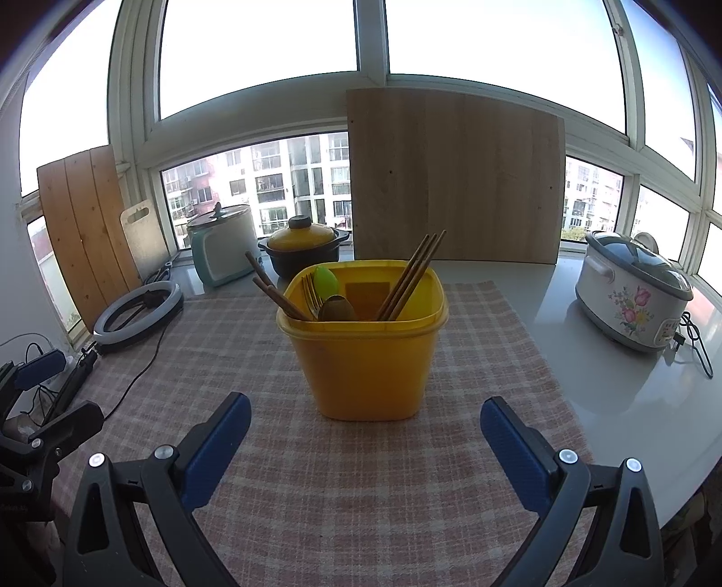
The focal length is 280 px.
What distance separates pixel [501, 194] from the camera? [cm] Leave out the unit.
55.6

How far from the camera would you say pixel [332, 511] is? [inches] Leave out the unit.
8.1

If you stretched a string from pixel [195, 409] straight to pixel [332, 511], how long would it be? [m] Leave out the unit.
0.221

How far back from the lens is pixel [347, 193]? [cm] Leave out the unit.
69.7

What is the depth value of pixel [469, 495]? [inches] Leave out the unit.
8.2

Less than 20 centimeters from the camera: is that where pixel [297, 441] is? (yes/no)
no

